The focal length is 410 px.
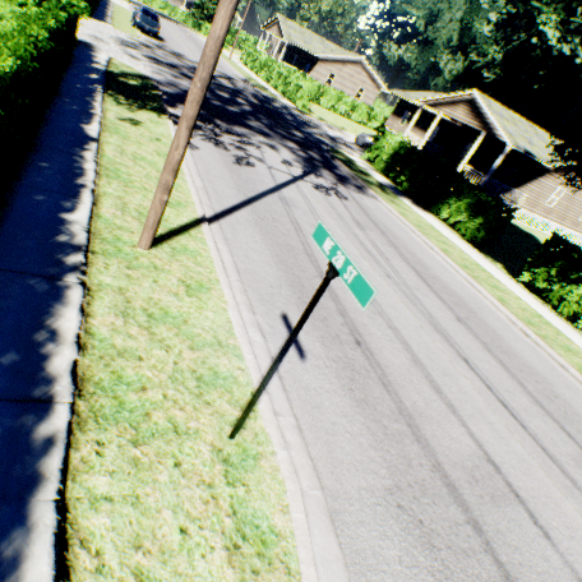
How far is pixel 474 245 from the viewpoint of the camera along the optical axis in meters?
18.0

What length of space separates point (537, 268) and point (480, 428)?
35.4ft

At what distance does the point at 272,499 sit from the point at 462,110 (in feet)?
112

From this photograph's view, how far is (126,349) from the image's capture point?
14.5 feet

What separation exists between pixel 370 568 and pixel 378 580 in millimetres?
96

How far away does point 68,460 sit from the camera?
3.26 meters

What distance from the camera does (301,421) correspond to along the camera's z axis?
499 cm

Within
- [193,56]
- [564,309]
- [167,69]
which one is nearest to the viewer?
[564,309]

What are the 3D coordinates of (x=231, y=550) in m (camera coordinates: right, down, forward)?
(-0.48, 2.02, 3.36)

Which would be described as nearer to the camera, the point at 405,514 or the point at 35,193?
the point at 405,514

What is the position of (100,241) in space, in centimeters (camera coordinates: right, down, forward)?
(-278, -73, 569)

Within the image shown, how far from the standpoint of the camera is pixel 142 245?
6.01 metres

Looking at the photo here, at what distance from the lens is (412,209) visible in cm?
1795

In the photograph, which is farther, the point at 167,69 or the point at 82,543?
the point at 167,69

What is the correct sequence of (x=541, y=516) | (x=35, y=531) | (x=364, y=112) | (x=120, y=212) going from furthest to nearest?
(x=364, y=112) > (x=120, y=212) > (x=541, y=516) > (x=35, y=531)

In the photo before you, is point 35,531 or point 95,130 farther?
point 95,130

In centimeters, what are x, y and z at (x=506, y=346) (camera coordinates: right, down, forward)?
(492, 122, 999)

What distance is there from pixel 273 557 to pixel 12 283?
3.79m

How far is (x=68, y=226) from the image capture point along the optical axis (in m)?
5.63

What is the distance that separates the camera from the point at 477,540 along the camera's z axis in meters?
4.84

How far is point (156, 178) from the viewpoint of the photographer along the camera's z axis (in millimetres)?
8377

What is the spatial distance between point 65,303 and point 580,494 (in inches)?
296

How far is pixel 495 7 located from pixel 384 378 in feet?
207
